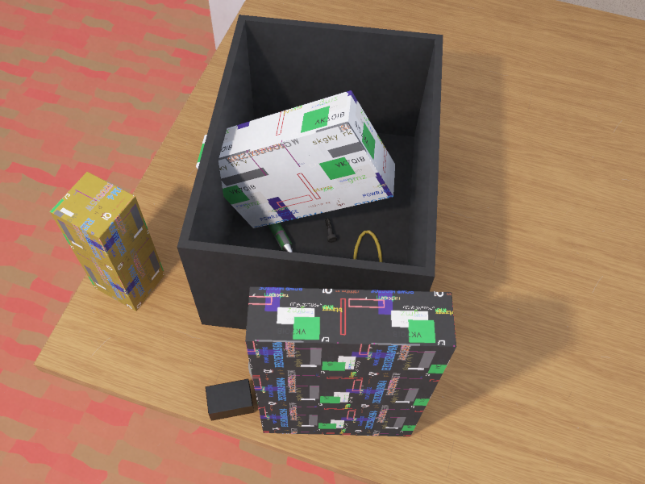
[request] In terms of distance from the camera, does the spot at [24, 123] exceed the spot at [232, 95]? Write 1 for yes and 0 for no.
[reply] 1
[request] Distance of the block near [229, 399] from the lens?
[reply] Roughly 878 mm.
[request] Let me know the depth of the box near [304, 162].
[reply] Roughly 886 mm.
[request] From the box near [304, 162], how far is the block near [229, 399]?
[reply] Roughly 327 mm.
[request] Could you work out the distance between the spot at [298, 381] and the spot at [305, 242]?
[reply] Roughly 359 mm.
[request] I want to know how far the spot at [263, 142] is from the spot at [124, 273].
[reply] Roughly 254 mm.
